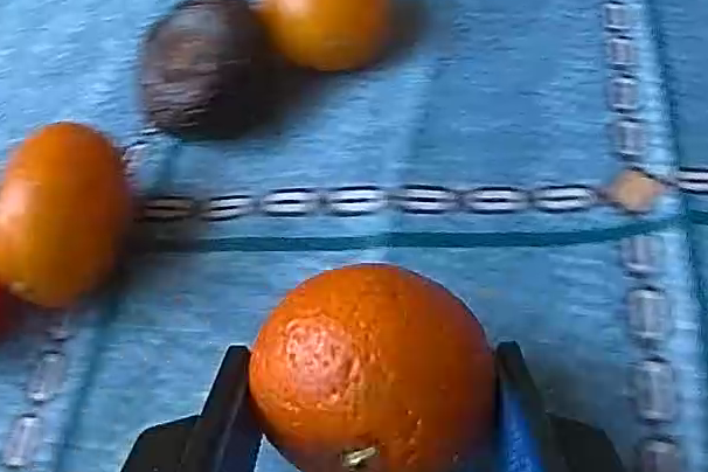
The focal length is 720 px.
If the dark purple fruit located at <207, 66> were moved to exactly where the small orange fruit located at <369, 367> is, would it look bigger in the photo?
Yes.
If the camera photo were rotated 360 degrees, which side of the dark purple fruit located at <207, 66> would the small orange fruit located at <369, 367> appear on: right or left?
Right.
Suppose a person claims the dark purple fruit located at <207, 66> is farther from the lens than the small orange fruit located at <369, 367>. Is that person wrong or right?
Right.
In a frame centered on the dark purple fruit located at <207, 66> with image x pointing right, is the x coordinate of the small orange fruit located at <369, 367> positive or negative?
Positive.
